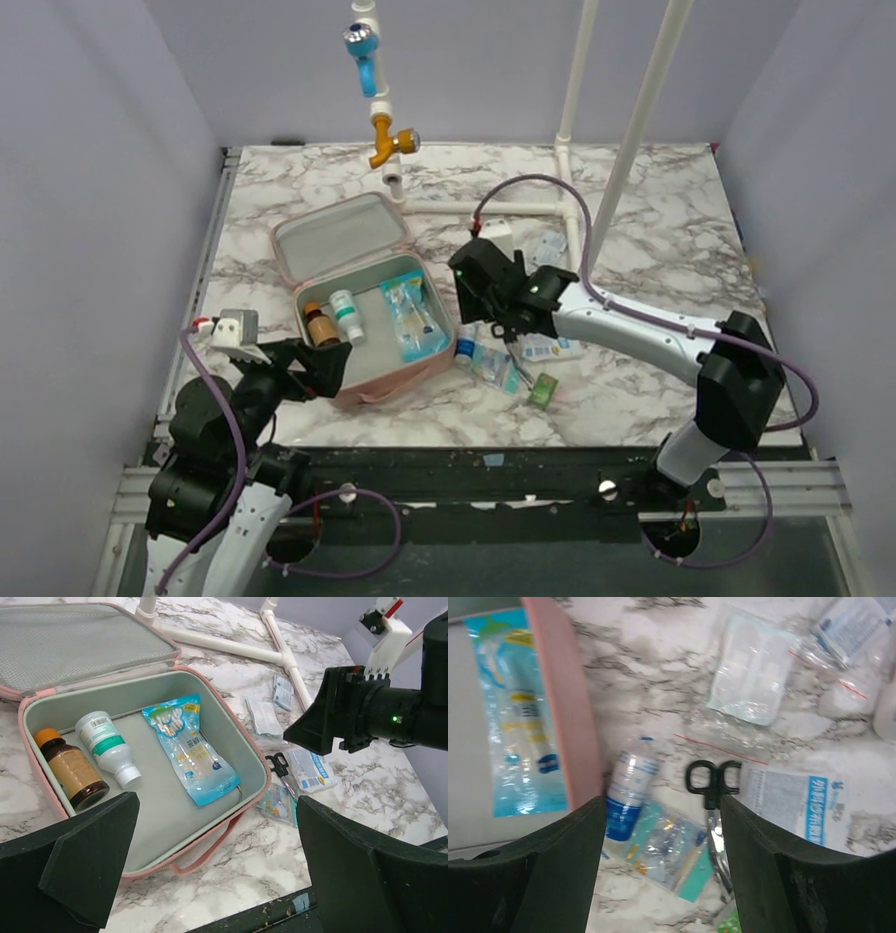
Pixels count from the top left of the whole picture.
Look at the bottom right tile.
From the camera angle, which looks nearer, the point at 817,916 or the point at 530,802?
the point at 817,916

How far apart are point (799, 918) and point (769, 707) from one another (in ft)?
0.713

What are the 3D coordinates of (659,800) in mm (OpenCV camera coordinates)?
(-15, 33, 269)

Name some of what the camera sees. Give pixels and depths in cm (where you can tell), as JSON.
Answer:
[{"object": "small blue-capped bottle", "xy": [627, 786], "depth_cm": 23.6}, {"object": "white-and-blue packet", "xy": [799, 803], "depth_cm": 25.3}, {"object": "teal packet", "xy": [672, 852], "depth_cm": 26.2}, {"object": "clear gauze packet", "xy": [752, 670]}]

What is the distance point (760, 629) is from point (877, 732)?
0.144 metres

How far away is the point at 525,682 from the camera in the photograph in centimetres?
21.8

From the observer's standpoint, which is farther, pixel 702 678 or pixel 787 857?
pixel 702 678

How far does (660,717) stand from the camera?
0.261 metres

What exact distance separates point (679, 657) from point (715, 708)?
0.189ft

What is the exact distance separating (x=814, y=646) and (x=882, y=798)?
0.535 ft

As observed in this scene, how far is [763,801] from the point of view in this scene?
0.255 metres

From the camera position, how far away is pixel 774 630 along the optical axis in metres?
0.249

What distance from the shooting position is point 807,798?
0.252 meters

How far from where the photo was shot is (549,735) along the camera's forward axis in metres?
0.231

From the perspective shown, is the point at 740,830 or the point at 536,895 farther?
the point at 740,830

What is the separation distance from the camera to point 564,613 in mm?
228

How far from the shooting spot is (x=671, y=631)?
0.253 m

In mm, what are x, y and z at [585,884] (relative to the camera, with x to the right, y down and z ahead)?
(-36, 49, 113)
